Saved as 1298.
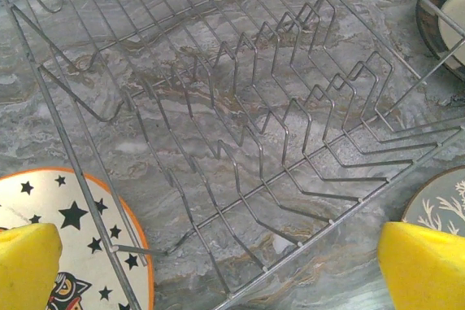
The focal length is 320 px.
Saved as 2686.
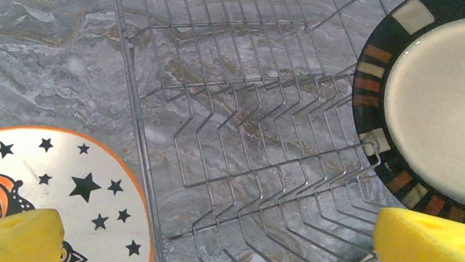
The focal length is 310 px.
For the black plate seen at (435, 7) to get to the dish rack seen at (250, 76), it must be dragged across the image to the left.
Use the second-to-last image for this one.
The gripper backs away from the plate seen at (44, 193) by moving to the right.
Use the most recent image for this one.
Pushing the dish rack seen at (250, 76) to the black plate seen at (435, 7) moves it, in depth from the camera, closer
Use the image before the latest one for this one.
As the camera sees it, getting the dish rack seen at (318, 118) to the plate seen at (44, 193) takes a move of 27.7 centimetres to the left, 7.2 centimetres down and 5.8 centimetres back.
